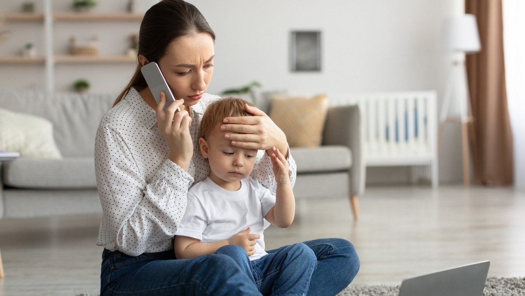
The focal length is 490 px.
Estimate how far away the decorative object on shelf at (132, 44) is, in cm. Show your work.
Edge pixels: (135, 34), (130, 56)
Real size ≈ 22.0 cm
Size in pixels = sqrt((135 - 130)^2 + (56 - 34)^2) = 23 px
Depth = focal length * real size / size in pixels = 490 * 22.0 / 23 = 468.7 cm
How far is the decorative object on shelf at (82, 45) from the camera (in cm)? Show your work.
Edge pixels: (69, 46), (98, 46)
Real size ≈ 27.1 cm
Size in pixels = 98 - 69 = 29 px
Depth = focal length * real size / size in pixels = 490 * 27.1 / 29 = 457.9 cm
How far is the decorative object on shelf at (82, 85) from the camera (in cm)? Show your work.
Edge pixels: (72, 86), (90, 86)
Real size ≈ 16.7 cm
Size in pixels = 90 - 72 = 18 px
Depth = focal length * real size / size in pixels = 490 * 16.7 / 18 = 454.6 cm
